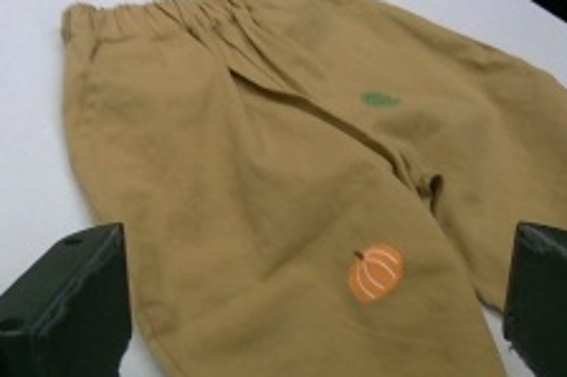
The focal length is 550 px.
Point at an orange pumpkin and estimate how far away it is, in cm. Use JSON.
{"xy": [375, 271], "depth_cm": 26.4}
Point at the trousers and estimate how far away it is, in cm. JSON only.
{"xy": [310, 206], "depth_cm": 27.9}
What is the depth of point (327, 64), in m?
0.395
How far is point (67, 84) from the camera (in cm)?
31.9
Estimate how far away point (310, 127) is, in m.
0.315
